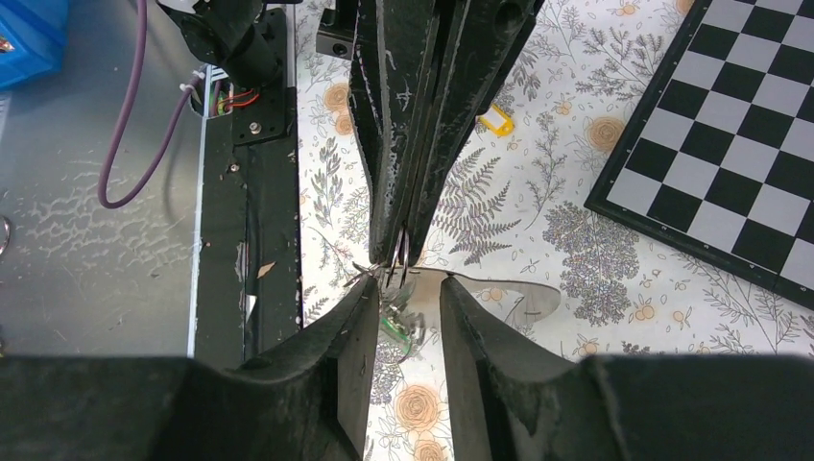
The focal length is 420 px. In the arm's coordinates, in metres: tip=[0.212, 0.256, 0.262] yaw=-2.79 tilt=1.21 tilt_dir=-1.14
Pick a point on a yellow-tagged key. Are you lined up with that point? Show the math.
Yellow-tagged key: at (498, 122)
Spot straight below the gripper: (467, 341)
Offset right in the picture ≈ 0.044 m
Offset up in the picture ≈ 0.227 m
Picture right, in the arm's axes = (cos(yaw), sin(yaw)) = (cos(-2.79), sin(-2.79)) = (-0.939, -0.344)
Picture up, in the arm's axes = (-sin(yaw), cos(yaw)) = (0.344, -0.939)
Move = offset right * picture right + offset up * picture up = 0.044 * (-0.939, -0.344) + 0.227 * (0.344, -0.939) = (0.037, -0.228) m
Goal = tip + move = (0.212, 0.256) + (0.037, -0.228) = (0.249, 0.028) m
Distance to move = sqrt(0.037^2 + (-0.228)^2) = 0.231 m
Lined up (within 0.02 m)? 0.231 >= 0.02, so no
